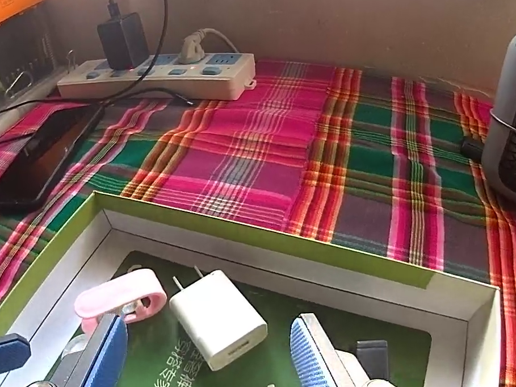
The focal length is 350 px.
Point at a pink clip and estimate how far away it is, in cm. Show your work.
Position in the image: (130, 288)
Opposite edges: (80, 317), (161, 286)
Size in pixels = √((161 - 80)² + (317 - 286)²) = 87 px
True size ≈ 4.5 cm
Depth = focal length · true size / size in pixels = 350 · 4.5 / 87 = 18.1 cm
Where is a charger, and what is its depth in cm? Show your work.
Position in the image: (213, 311)
Opposite edges: (195, 282), (243, 353)
Size in pixels = √((243 - 195)² + (353 - 282)²) = 86 px
True size ≈ 4.2 cm
Depth = focal length · true size / size in pixels = 350 · 4.2 / 86 = 17.1 cm
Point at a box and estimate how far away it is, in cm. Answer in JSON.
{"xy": [452, 311], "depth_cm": 14.6}
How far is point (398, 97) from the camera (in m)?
0.305
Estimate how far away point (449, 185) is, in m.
0.217
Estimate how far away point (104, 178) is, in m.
0.278
